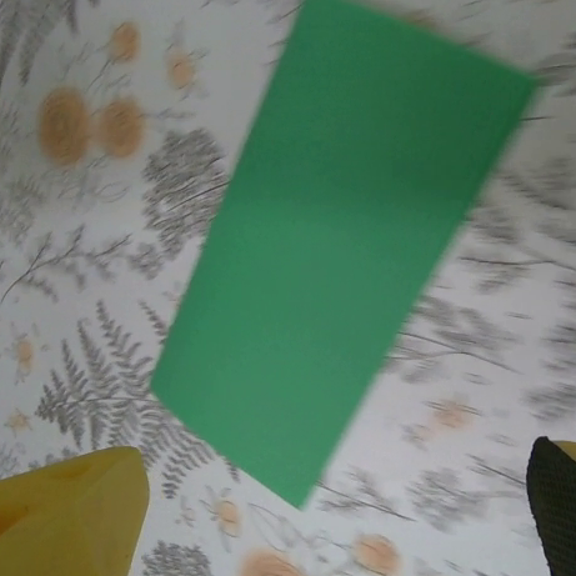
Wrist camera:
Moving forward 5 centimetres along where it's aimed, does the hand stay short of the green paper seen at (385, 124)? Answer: yes
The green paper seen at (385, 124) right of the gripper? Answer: yes
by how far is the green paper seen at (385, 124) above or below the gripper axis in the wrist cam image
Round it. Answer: up by 5 centimetres
